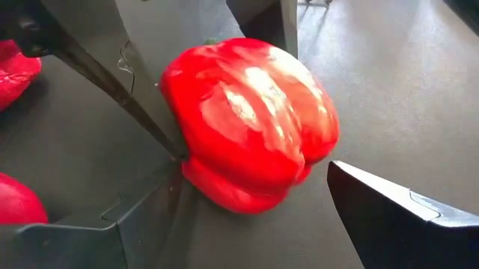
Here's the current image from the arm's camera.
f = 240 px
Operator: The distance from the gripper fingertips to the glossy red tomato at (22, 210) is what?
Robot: Roughly 94 mm.
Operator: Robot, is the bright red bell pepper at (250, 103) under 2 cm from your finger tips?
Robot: no
